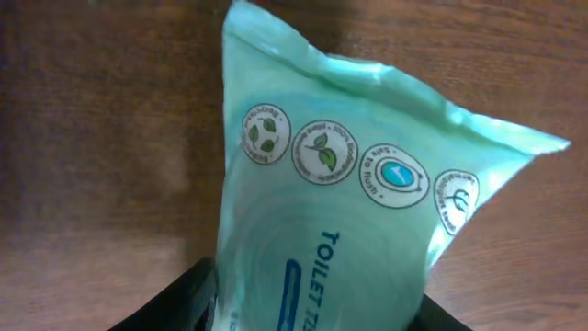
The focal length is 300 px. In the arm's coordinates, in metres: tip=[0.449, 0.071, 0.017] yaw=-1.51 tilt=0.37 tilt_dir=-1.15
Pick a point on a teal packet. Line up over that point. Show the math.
Teal packet: at (368, 165)
Where the gripper would land: (269, 234)
Gap right in the picture ≈ 0.013 m
Gap up in the picture ≈ 0.039 m
Picture right, in the arm's axes = (cos(yaw), sin(yaw)) = (cos(-1.51), sin(-1.51)) = (0.061, -0.998)
Picture up, in the arm's axes = (-sin(yaw), cos(yaw)) = (0.998, 0.061)
Move = gap right * picture right + gap up * picture up = 0.013 * (0.061, -0.998) + 0.039 * (0.998, 0.061) = (0.040, -0.011) m
New position = tip + move = (0.449, 0.071) + (0.040, -0.011) = (0.489, 0.060) m
Distance to move = sqrt(0.040^2 + (-0.011)^2) = 0.041 m
Lined up already (within 0.02 m)? 0.041 >= 0.02, so no
